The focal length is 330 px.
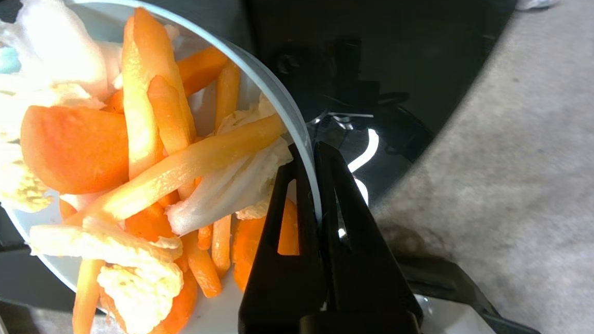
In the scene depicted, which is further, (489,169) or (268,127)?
(489,169)

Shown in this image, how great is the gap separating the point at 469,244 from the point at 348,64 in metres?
0.68

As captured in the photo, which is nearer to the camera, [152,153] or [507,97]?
[152,153]

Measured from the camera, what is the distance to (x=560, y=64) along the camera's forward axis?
0.61 metres

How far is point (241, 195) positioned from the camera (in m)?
0.12

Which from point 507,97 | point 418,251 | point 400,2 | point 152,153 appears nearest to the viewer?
point 152,153

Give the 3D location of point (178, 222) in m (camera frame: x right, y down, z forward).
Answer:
(-0.040, 0.019, 0.109)

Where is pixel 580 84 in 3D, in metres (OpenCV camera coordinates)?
(0.519, -0.151, 0.620)

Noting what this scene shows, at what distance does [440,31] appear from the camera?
0.812ft

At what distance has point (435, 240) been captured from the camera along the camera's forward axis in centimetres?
78.6

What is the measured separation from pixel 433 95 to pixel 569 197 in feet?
2.09

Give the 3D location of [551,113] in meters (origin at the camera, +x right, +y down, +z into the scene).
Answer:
(0.485, -0.102, 0.644)

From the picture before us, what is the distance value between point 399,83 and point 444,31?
4.8 centimetres

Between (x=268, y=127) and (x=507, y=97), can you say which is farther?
(x=507, y=97)

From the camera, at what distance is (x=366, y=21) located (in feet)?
0.83

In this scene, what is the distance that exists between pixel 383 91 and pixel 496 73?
0.49 m

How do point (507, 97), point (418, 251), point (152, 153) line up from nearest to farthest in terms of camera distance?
point (152, 153)
point (507, 97)
point (418, 251)

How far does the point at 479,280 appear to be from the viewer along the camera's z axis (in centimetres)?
80.4

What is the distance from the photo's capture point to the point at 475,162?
0.70m

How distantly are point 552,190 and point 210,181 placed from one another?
0.81m

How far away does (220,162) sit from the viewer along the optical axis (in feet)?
0.36

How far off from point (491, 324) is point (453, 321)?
0.09 meters

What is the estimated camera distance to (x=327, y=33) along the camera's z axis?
0.26 metres
